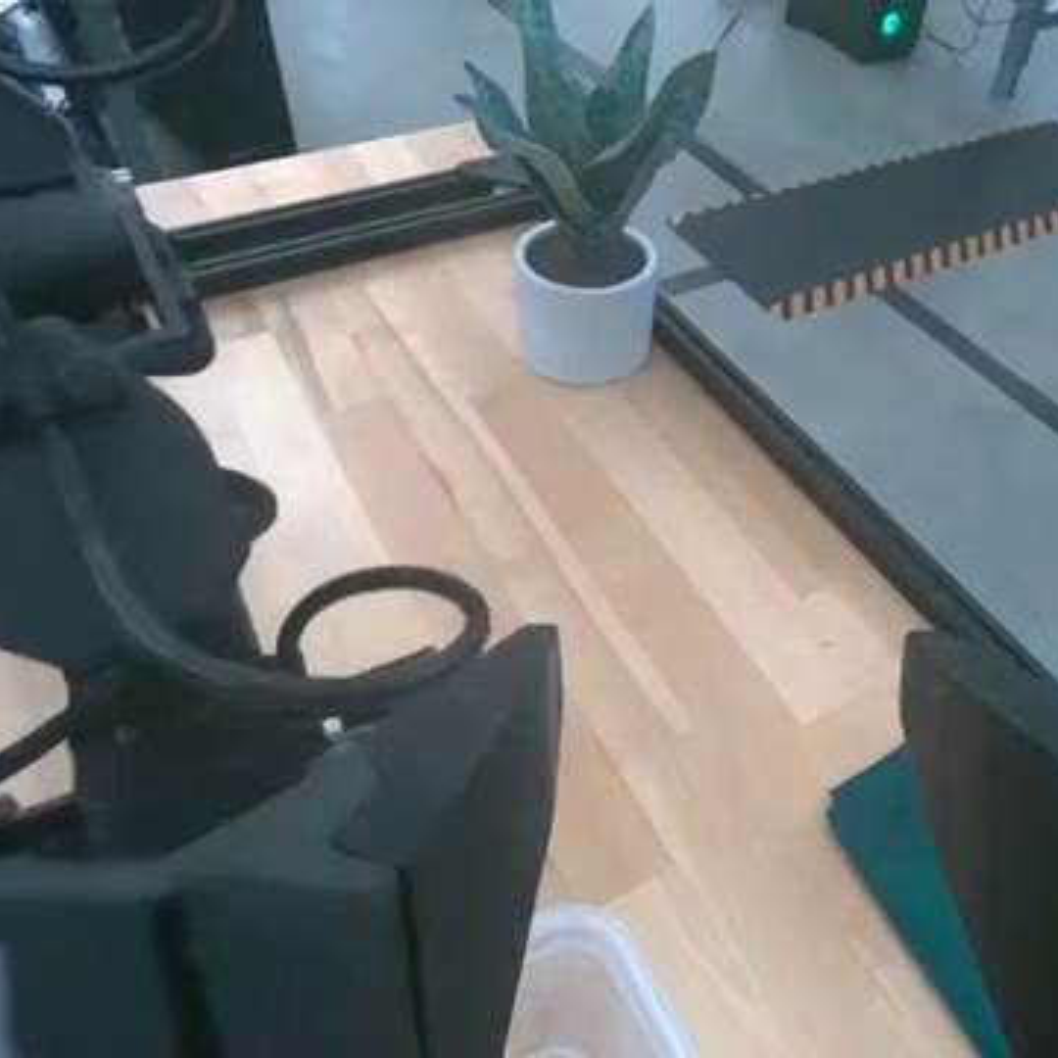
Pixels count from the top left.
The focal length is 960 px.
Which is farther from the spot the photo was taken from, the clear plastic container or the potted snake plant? The potted snake plant
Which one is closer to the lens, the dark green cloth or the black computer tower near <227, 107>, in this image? The dark green cloth
